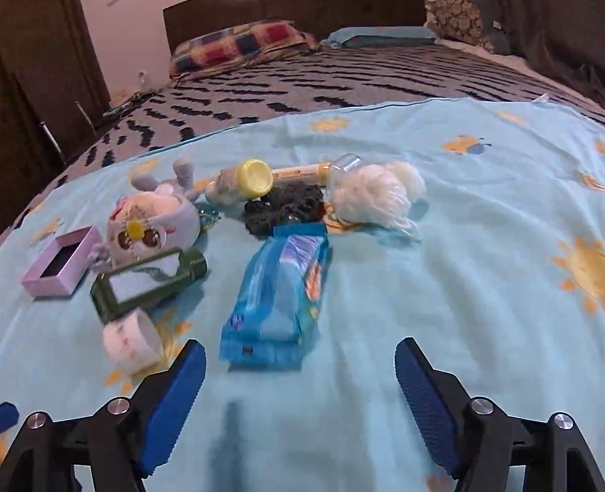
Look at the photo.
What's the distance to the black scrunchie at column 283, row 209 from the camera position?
About 23.2 cm from the camera.
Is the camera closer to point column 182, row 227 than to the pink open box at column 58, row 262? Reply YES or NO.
YES
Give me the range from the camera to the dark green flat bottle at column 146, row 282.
Somewhere near 16.7 cm.
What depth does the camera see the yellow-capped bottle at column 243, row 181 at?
Approximately 22.7 cm.
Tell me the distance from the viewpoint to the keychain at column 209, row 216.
26.9 cm.
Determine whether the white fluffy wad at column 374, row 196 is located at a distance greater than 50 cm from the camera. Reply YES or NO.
NO
